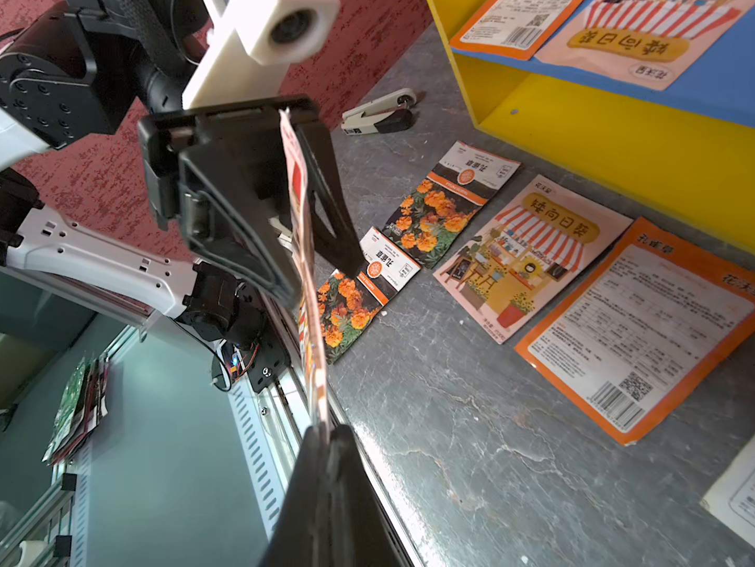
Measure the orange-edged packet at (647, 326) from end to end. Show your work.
Physical size ≈ 16.9 cm
Opposite edges: (574, 403), (715, 256)
Apparent size = sqrt((715 - 574)^2 + (403 - 256)^2) = 204 px
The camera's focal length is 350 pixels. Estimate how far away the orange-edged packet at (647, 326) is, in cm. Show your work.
Distance from the camera = focal length * physical size / apparent size = 350 * 16.9 / 204 = 29.0 cm
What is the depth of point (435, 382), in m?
0.389
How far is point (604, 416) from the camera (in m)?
0.296
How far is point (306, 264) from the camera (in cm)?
12.9
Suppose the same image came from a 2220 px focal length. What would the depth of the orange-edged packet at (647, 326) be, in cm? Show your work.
Distance from the camera = focal length * physical size / apparent size = 2220 * 16.9 / 204 = 183.9 cm
